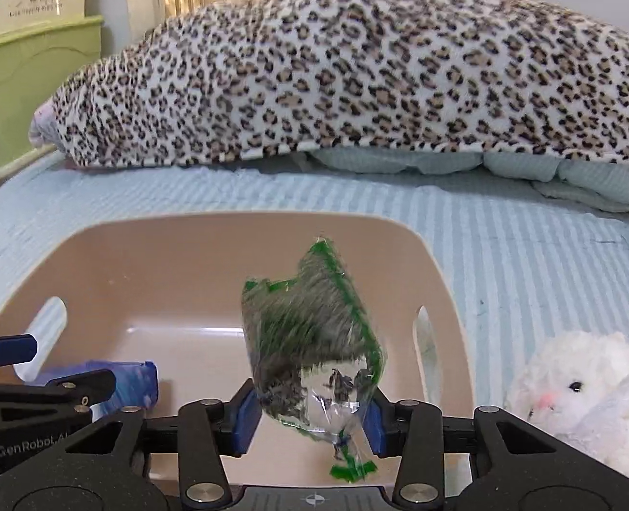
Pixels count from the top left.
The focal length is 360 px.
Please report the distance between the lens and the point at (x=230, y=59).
Roughly 55.3 cm.

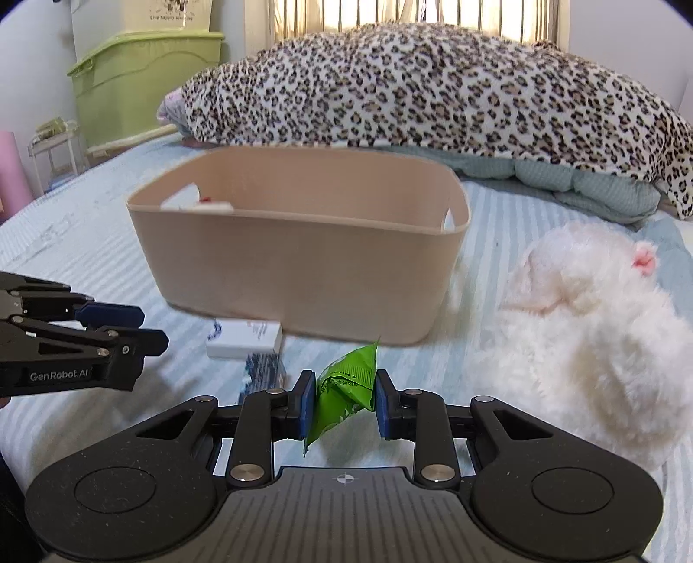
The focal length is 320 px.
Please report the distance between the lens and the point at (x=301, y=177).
Roughly 37.9 cm.

